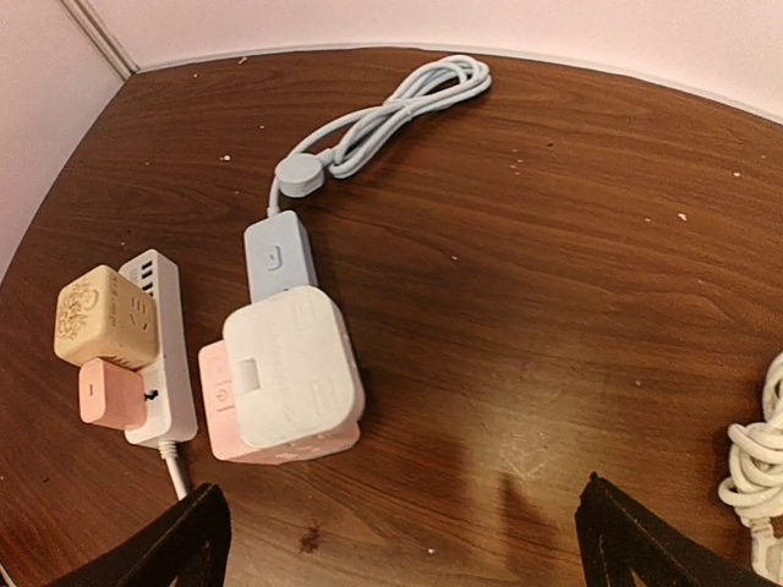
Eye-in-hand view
The side-to-side move that centers the gripper on the white adapter @ (x=169, y=422) is 0.157 metres left.
The side offset from the fingertips to the beige cube works out to 0.186 metres left.
The scene depth at the beige cube is 0.218 metres.
The white adapter @ (x=169, y=422) lies ahead of the gripper tips, along the gripper axis, by 0.124 metres.
